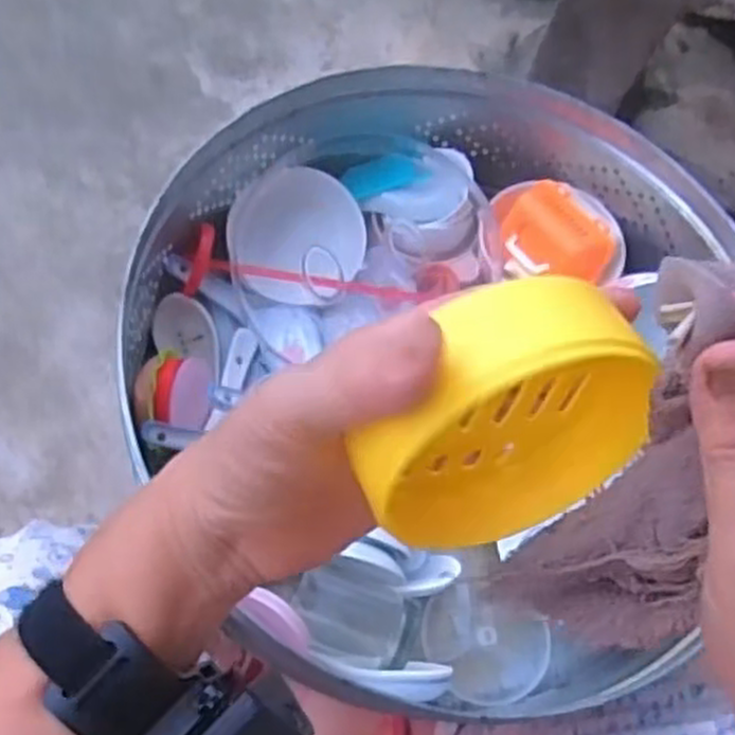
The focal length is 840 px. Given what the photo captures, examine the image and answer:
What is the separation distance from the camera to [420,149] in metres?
0.594

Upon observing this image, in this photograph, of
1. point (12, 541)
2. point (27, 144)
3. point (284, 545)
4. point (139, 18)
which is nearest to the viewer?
point (284, 545)

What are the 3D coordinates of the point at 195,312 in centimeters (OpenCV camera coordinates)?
(-11.5, -3.6, 55.2)

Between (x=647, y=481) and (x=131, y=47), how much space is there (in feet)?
3.984

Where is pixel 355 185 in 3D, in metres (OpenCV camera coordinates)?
(-0.010, -0.134, 0.621)

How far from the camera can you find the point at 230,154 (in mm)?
544

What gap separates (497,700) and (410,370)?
14.20 inches

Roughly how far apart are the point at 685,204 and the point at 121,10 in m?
1.048

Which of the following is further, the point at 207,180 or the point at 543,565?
the point at 207,180

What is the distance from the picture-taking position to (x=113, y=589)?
0.273 m

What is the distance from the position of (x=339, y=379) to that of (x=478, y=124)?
0.429 metres

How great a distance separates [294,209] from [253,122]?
66 millimetres

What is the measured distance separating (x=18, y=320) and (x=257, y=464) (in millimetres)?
876

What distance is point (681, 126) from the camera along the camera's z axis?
131.1 cm

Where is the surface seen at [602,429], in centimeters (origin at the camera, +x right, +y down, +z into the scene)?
(8.3, 2.2, 30.6)

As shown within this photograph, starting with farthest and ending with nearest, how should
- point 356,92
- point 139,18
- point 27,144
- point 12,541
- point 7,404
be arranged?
1. point 139,18
2. point 27,144
3. point 7,404
4. point 356,92
5. point 12,541

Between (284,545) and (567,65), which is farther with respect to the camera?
(567,65)

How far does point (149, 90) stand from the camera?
1.246m

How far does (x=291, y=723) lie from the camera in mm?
297

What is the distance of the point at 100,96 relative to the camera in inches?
48.34

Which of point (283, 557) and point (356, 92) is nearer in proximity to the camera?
point (283, 557)

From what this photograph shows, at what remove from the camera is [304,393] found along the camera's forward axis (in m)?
0.241

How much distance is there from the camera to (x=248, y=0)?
133.8cm
